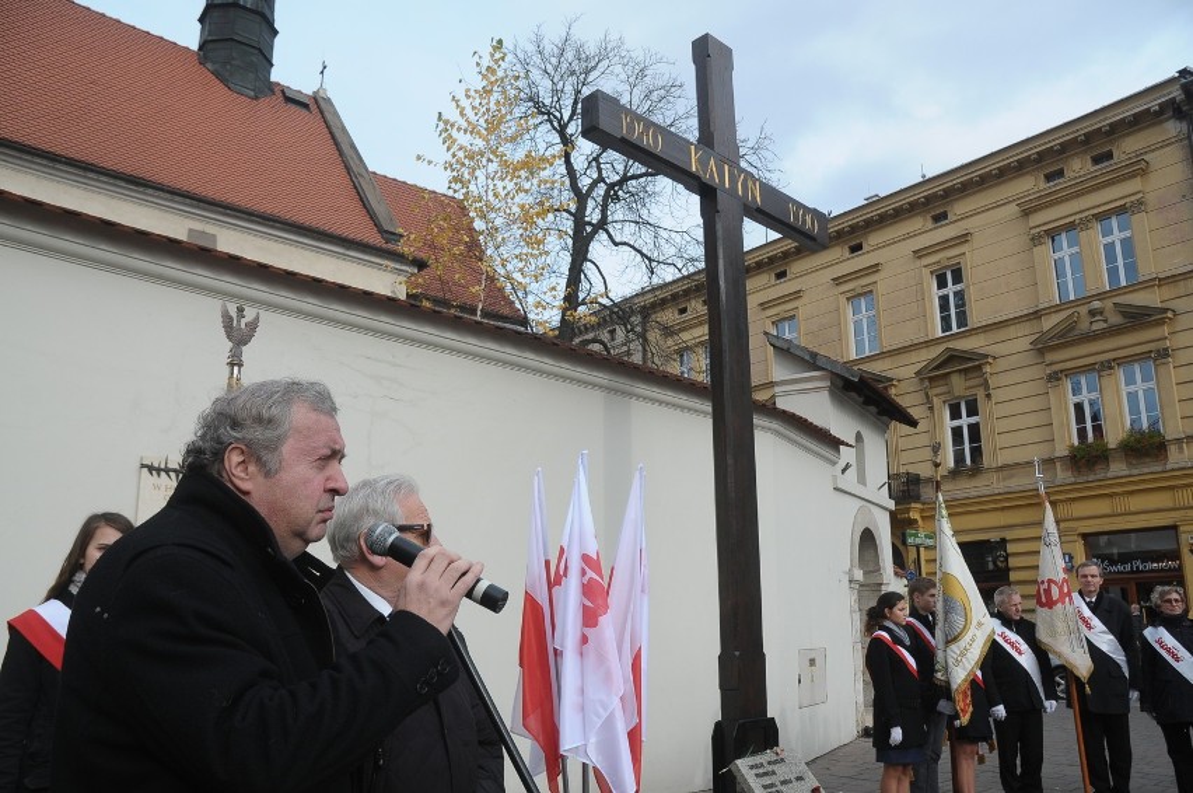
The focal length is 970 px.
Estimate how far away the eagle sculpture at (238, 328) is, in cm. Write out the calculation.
Edge pixels: (239, 304), (239, 362)
Actual span ≈ 39.5 cm
Span in pixels = 362 - 304 = 58 px
Depth = focal length * actual span / span in pixels = 970 * 39.5 / 58 = 660.6 cm
